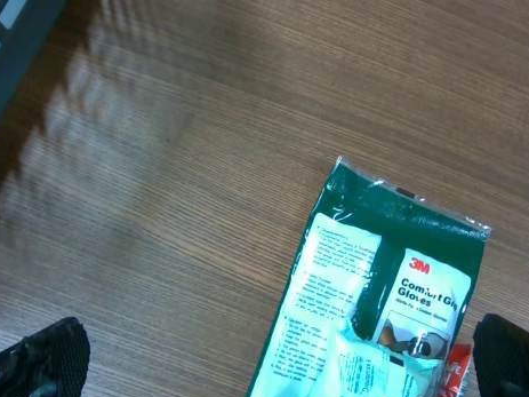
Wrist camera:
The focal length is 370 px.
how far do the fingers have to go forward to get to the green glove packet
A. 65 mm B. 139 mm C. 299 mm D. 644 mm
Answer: B
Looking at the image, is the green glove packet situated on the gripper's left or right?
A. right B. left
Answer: A
